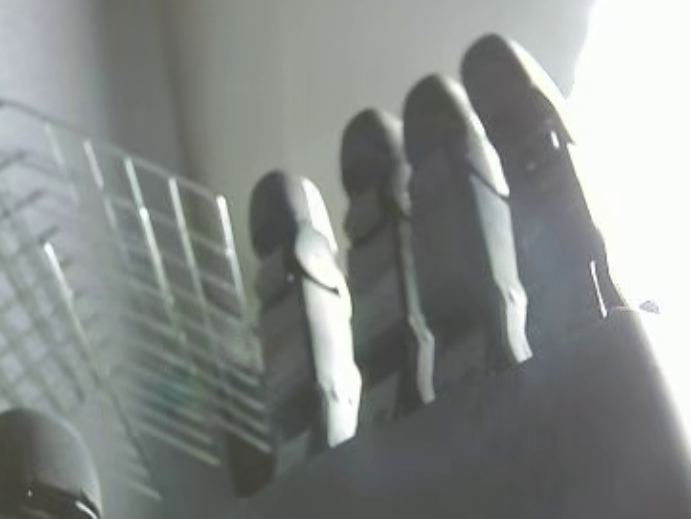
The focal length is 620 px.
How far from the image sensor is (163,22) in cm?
42.6

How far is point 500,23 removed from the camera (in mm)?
359

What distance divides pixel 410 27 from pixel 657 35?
13.7cm

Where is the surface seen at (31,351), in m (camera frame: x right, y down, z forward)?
(-0.213, 0.063, 0.430)

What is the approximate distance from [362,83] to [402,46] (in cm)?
3.6

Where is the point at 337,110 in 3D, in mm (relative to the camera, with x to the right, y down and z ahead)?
(-5, -100, 427)

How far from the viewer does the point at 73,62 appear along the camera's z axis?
1.224ft

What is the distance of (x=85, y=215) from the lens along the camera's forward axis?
423 mm

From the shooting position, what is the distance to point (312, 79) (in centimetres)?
42.1

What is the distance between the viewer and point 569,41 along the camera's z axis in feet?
1.151

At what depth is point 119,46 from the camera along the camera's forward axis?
40.1 centimetres

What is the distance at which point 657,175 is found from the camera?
1.245 feet

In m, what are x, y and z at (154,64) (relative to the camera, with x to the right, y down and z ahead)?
(-0.127, -0.129, 0.431)

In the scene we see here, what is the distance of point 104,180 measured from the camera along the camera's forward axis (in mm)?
424
